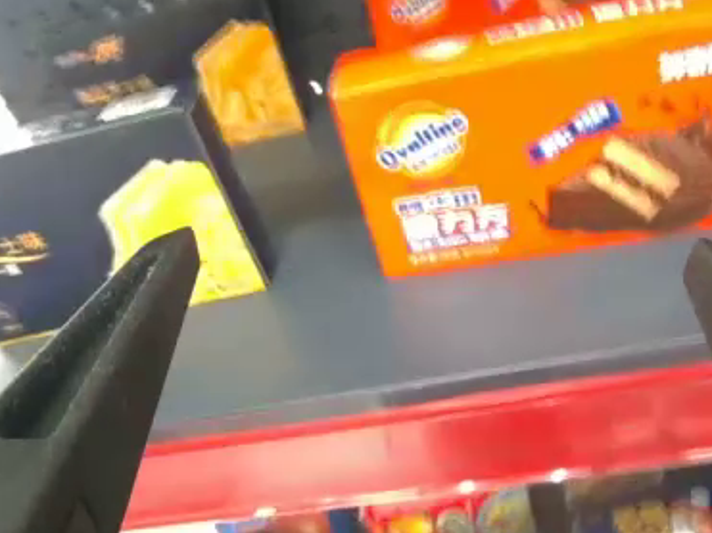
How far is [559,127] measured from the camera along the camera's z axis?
0.254 meters

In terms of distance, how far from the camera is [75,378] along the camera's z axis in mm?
90

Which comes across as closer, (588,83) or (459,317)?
(588,83)

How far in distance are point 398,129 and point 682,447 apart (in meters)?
0.173

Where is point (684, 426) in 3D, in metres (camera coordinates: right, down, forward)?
(0.129, 0.063, 0.236)

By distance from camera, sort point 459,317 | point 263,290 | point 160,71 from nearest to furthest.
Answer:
point 459,317, point 263,290, point 160,71

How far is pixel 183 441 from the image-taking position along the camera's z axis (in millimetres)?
275

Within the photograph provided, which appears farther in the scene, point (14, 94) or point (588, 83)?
point (14, 94)

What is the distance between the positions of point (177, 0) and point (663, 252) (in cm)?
36.2

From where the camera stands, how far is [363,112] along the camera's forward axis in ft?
0.842

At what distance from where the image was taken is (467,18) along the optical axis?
0.404 metres

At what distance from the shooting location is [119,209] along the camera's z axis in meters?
0.289

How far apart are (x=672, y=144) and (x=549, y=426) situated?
0.127 meters

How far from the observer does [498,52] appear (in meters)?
0.242

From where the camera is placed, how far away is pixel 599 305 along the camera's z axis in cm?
26.1

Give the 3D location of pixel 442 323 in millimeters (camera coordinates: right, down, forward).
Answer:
(39, 25, 279)

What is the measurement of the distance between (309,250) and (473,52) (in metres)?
0.144

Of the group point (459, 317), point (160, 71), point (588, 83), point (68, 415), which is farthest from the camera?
point (160, 71)

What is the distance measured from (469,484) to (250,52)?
1.047 feet

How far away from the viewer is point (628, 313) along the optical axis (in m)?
0.254

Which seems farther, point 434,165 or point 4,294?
point 4,294

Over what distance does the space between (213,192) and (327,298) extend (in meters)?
0.075

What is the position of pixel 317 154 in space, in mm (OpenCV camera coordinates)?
(-25, -76, 431)
